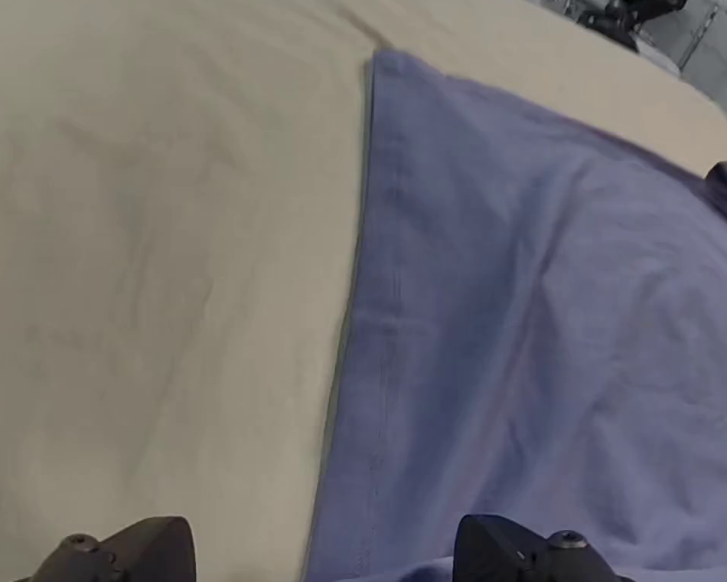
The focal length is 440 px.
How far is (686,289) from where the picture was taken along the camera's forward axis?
0.291 meters

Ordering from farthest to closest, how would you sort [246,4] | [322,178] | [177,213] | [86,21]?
[246,4] → [86,21] → [322,178] → [177,213]

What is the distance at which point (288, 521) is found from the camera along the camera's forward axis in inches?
5.53

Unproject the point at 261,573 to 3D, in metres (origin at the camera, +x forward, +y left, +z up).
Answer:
(0.127, 0.034, -0.099)

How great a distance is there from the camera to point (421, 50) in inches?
16.16

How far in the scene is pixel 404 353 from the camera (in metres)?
0.192

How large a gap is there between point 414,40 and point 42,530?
20.00 inches

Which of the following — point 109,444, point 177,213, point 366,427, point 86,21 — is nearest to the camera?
point 109,444

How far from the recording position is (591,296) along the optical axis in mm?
246

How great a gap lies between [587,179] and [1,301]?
1.356ft

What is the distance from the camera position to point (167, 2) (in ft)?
1.286

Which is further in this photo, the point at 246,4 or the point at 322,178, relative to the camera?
the point at 246,4

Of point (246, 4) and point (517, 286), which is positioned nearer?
point (517, 286)

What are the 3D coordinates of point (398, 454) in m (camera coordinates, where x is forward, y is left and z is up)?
(0.164, -0.015, -0.065)

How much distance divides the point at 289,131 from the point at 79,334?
18.1 cm

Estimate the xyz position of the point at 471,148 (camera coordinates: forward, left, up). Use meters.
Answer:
(0.307, -0.080, 0.105)

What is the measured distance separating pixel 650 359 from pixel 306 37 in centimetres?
39.2

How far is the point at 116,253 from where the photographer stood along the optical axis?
7.28 inches

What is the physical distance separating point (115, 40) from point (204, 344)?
0.341m

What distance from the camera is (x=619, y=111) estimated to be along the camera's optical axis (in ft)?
1.613

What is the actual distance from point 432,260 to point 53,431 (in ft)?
0.640

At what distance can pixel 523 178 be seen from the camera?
0.304m

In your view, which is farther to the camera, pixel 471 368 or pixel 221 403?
pixel 471 368
